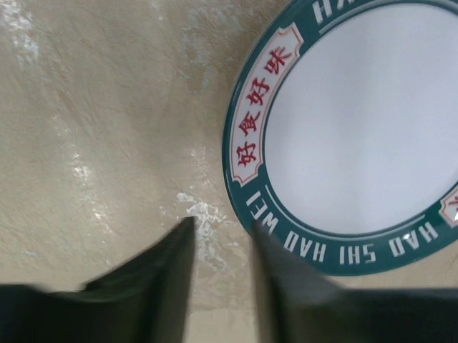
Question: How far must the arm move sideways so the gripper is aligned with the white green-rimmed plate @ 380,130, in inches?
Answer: right: 3.8 in

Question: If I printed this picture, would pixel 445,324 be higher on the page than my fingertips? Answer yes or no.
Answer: no

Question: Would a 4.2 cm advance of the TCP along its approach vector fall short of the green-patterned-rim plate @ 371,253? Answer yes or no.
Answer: no

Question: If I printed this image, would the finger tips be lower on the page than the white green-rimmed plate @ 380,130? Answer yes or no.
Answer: yes

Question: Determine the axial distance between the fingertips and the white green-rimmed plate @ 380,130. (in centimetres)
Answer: around 6.7 cm

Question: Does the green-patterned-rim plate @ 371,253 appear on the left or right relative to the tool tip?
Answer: right

